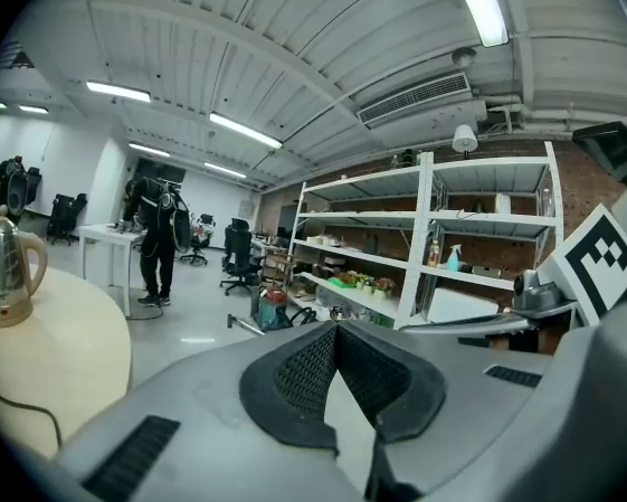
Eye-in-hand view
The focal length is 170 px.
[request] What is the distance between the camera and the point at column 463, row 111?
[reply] 0.94 metres
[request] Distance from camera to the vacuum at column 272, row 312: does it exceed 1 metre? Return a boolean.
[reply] True
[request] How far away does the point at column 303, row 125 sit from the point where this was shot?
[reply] 2.38 metres
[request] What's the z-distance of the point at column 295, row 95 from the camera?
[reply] 1.78 metres
